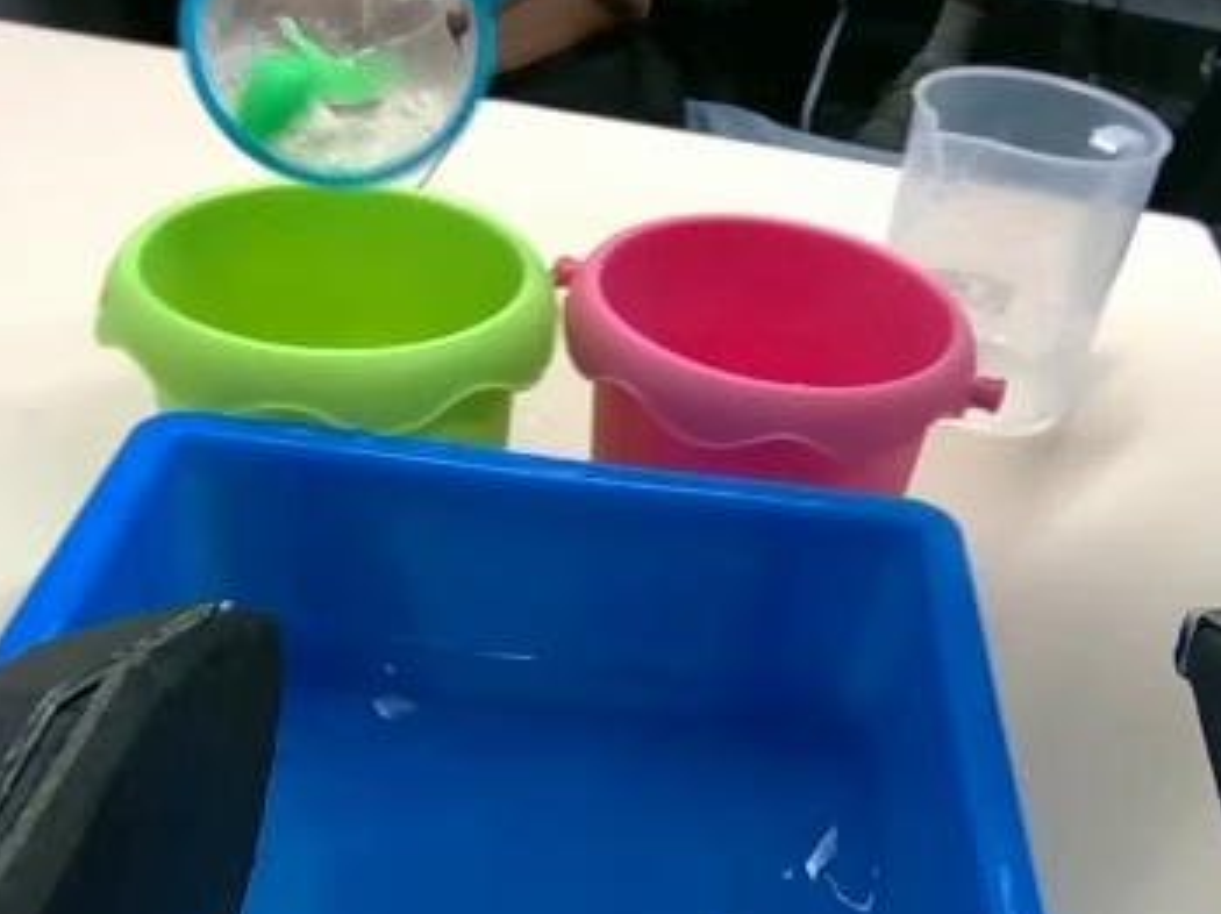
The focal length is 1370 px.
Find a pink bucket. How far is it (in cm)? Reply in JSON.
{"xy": [692, 315], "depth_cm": 40.5}
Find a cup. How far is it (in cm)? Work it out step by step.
Pixel: (1027, 176)
Opposite edges: (899, 203), (1111, 283)
Span in pixels = sqrt((1111 - 899)^2 + (283 - 203)^2) = 227 px
True span ≈ 7.9 cm
Distance from the camera = focal length * true span / span in pixels = 1370 * 7.9 / 227 = 47.7 cm
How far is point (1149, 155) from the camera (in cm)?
47.0
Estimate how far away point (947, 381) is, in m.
0.347
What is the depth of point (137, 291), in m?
0.328
